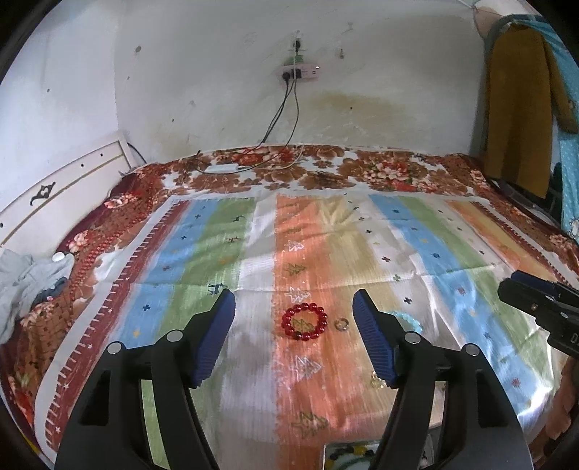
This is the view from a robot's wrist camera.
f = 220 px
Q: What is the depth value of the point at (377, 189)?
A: ~77.4 centimetres.
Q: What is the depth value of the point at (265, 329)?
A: ~31.3 centimetres.
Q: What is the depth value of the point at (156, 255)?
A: ~45.7 centimetres.
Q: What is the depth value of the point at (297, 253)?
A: ~47.1 centimetres.
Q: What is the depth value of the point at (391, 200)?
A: ~70.9 centimetres.
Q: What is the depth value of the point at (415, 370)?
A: ~5.7 centimetres.
